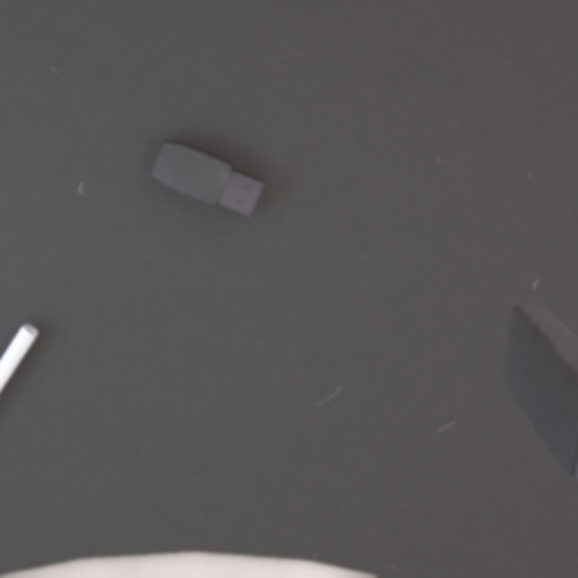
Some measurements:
**Am I, at my fingertips, closer than 6 centimetres to the USB stick?
Options: Yes | No**
No

**Please report the left/right offset of the spot at <132, 242> from the gripper.
Options: left by 2.3 centimetres | right by 2.3 centimetres**
left by 2.3 centimetres

**Compute the distance along the gripper's forward axis from the finger tips to the spot at <132, 242>.
Options: 8.4 centimetres | 13.9 centimetres | 5.1 centimetres**
13.9 centimetres

